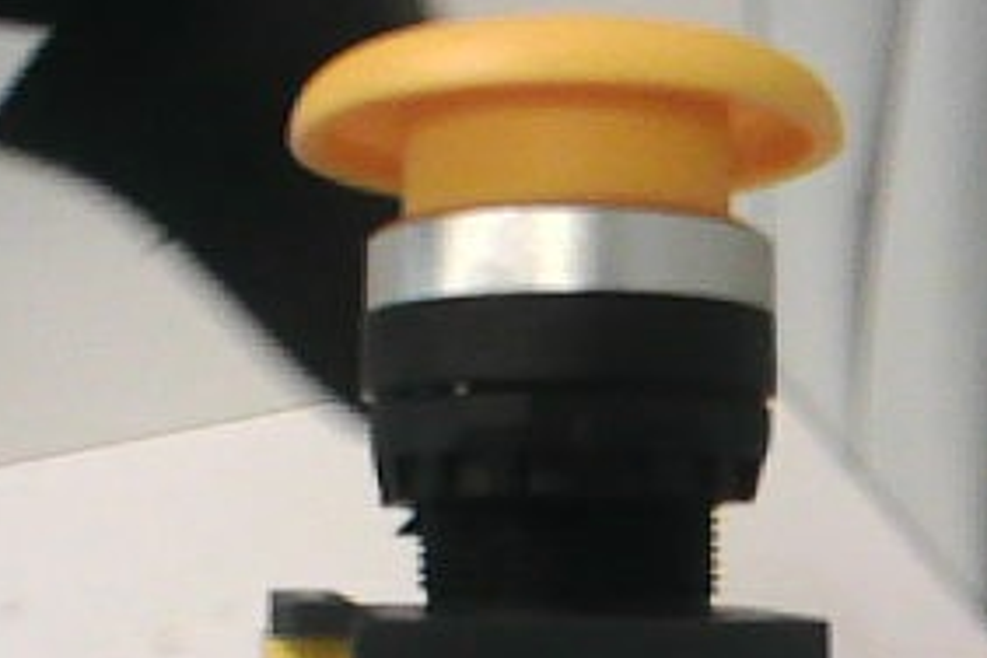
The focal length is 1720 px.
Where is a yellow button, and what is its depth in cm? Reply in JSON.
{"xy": [593, 110], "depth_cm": 11.0}
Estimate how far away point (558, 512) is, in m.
0.111
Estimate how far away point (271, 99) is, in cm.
16.9
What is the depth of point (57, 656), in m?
0.742
